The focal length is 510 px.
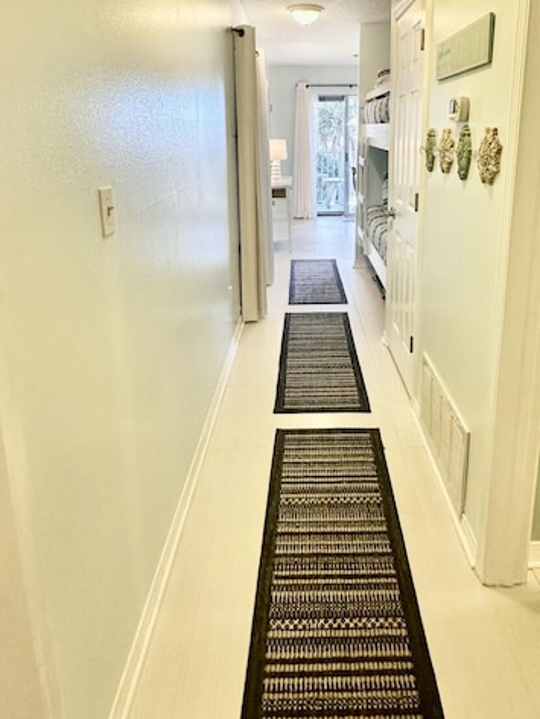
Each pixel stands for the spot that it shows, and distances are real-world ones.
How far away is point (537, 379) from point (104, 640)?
4.23 ft

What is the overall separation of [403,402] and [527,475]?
124cm

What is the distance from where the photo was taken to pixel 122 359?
56.2 inches

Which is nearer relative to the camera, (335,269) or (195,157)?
(195,157)

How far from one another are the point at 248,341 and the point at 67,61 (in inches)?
108

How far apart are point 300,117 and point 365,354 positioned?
5.20m

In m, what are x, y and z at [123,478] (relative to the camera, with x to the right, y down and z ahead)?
(-0.37, 0.28, 1.50)

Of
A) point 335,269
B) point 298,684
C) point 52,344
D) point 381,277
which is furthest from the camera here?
point 335,269

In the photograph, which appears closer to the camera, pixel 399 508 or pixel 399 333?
pixel 399 508

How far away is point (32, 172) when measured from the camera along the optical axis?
0.91m

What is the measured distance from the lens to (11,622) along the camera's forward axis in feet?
2.45

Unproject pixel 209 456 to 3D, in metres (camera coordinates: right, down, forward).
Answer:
(-0.26, 0.40, 2.52)

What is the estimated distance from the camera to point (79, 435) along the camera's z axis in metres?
1.20

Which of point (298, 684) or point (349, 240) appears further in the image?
point (349, 240)

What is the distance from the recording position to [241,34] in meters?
3.11

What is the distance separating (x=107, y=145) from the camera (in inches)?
47.8

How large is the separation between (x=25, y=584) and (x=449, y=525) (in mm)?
1638

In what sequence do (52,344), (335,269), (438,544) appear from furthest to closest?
(335,269) > (438,544) > (52,344)

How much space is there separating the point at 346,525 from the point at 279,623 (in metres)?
0.45

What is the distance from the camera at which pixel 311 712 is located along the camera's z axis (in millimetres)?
1523

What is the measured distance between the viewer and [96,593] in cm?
135

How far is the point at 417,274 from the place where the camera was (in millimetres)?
2462

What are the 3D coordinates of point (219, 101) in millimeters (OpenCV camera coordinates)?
(-292, -1503, 2766)
